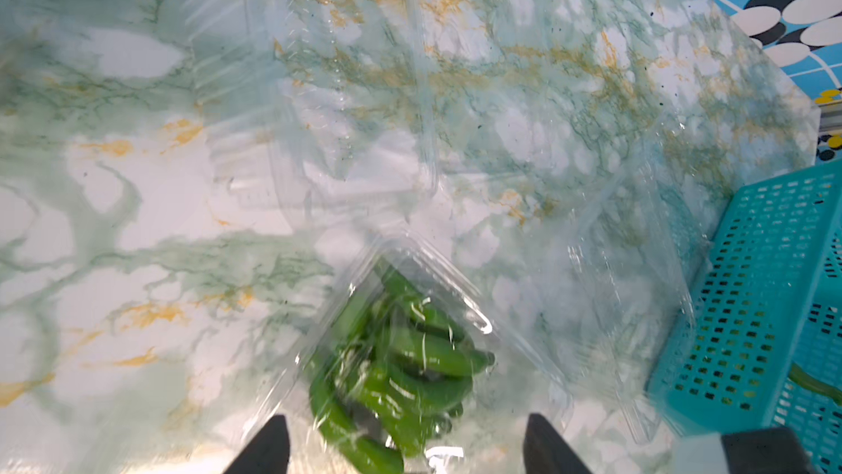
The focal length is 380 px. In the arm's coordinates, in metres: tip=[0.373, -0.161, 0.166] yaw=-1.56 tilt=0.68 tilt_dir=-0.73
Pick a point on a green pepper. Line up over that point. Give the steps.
Green pepper: at (376, 460)
Going straight down, the gripper lands at: (281, 315)
Offset right in the picture ≈ 0.048 m
Offset up in the picture ≈ -0.081 m
Picture right, in the arm's axes = (cos(yaw), sin(yaw)) = (cos(-1.56), sin(-1.56)) = (0.011, -1.000)
Picture up, in the arm's axes = (-sin(yaw), cos(yaw)) = (1.000, 0.011)
Move = offset right · picture right + offset up · picture up = 0.048 · (0.011, -1.000) + (-0.081) · (1.000, 0.011) = (-0.080, -0.049) m
Target = tip + move = (0.373, -0.161) + (-0.080, -0.049) = (0.293, -0.210) m
Distance to move = √((-0.080)² + (-0.049)²) = 0.094 m
Lined up already (within 0.02 m)? 0.094 ≥ 0.02, so no
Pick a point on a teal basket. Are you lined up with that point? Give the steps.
Teal basket: at (804, 285)
Going straight down, the gripper lands at: (281, 315)
Offset right in the picture ≈ 0.405 m
Offset up in the picture ≈ 0.000 m
Picture right, in the arm's axes = (cos(yaw), sin(yaw)) = (cos(-1.56), sin(-1.56)) = (0.011, -1.000)
Picture up, in the arm's axes = (-sin(yaw), cos(yaw)) = (1.000, 0.011)
Move = offset right · picture right + offset up · picture up = 0.405 · (0.011, -1.000) + 0.000 · (1.000, 0.011) = (0.004, -0.405) m
Target = tip + move = (0.373, -0.161) + (0.004, -0.405) = (0.377, -0.566) m
Distance to move = √(0.004² + (-0.405)²) = 0.405 m
Lined up (within 0.02 m)? 0.405 ≥ 0.02, so no
